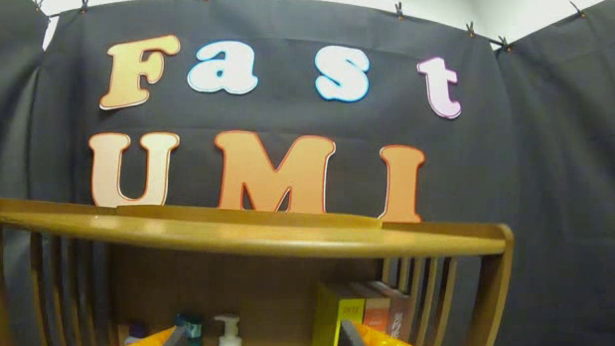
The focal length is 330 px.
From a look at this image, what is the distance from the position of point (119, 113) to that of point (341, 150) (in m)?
0.788

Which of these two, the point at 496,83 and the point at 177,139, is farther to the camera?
the point at 496,83

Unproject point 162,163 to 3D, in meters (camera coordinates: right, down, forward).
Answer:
(-0.468, -0.043, 0.985)

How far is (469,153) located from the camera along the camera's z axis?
1296 millimetres

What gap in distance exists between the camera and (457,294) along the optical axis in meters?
1.091

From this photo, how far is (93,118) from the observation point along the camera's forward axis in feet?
3.129

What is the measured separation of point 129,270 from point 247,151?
0.607m

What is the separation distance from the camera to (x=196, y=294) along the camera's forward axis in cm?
56.7

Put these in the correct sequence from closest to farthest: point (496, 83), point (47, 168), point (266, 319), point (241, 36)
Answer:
point (266, 319)
point (47, 168)
point (241, 36)
point (496, 83)

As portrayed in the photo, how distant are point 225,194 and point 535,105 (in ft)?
4.941

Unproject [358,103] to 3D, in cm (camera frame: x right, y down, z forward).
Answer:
(19.3, -29.7, 118.8)

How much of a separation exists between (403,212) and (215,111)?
78.3cm

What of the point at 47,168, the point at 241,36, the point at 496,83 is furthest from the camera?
the point at 496,83

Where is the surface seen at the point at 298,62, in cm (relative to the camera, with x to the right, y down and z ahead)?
(-2.3, -47.8, 116.0)

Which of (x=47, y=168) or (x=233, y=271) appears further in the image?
(x=47, y=168)

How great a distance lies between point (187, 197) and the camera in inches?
38.83

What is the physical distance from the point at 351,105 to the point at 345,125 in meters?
0.098

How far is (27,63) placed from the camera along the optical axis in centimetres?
85.5

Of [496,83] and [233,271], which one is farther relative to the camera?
[496,83]

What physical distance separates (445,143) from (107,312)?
132.1 centimetres

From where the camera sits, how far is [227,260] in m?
0.587

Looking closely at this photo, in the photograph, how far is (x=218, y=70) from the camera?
3.499 ft

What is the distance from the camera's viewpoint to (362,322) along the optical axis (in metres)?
0.437
